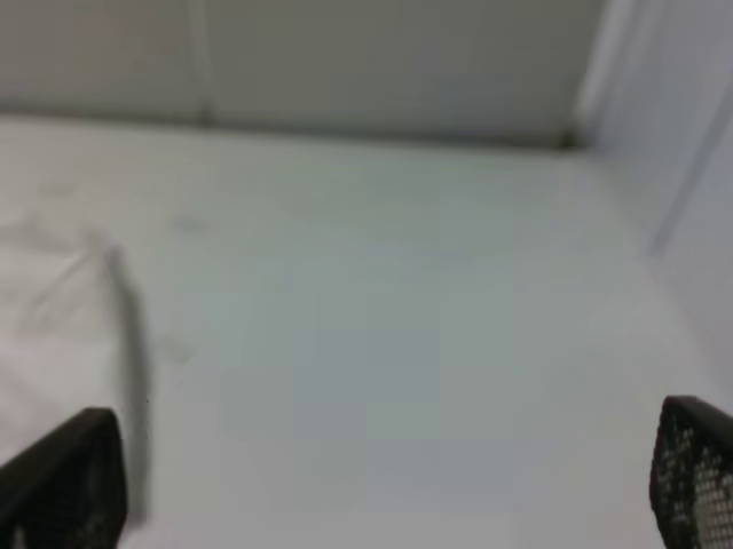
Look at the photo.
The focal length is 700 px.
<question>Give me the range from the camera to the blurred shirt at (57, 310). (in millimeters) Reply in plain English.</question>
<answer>The estimated depth of the blurred shirt at (57, 310) from the camera is 559 mm.</answer>
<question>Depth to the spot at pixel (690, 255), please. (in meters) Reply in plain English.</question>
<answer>The estimated depth of the spot at pixel (690, 255) from the camera is 0.602 m.</answer>
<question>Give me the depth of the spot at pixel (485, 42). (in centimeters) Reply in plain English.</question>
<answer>From where the picture was taken, the spot at pixel (485, 42) is about 74.1 cm away.</answer>
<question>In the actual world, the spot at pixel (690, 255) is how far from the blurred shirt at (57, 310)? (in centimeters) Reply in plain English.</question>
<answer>The distance from the spot at pixel (690, 255) to the blurred shirt at (57, 310) is 52.5 cm.</answer>
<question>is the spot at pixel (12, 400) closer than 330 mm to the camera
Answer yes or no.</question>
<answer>no</answer>
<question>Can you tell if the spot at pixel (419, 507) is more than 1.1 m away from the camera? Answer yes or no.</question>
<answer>no</answer>
